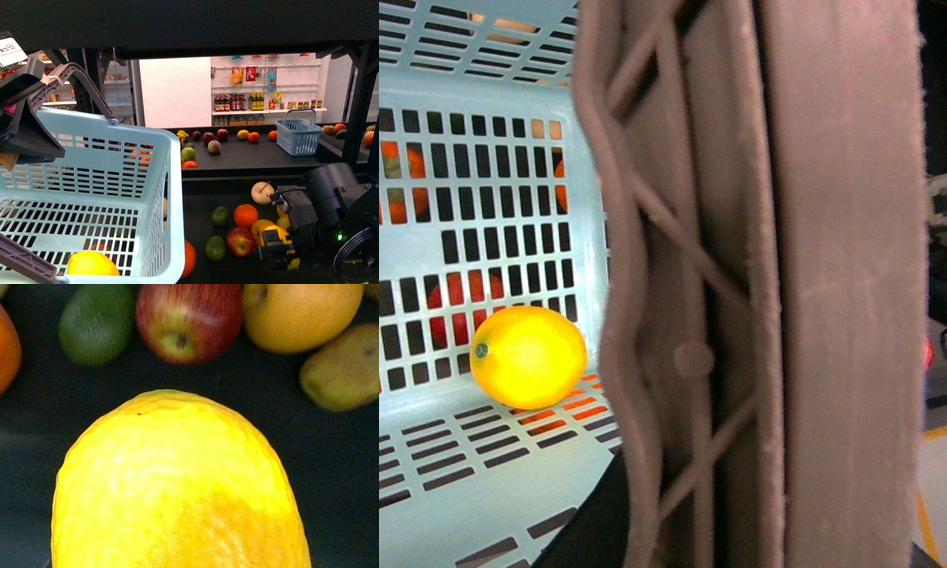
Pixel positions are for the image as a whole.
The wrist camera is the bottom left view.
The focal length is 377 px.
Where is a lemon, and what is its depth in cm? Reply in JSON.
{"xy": [183, 546], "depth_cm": 6.3}
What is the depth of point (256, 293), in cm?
27.0
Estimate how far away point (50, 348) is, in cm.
33.6
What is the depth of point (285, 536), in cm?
6.8
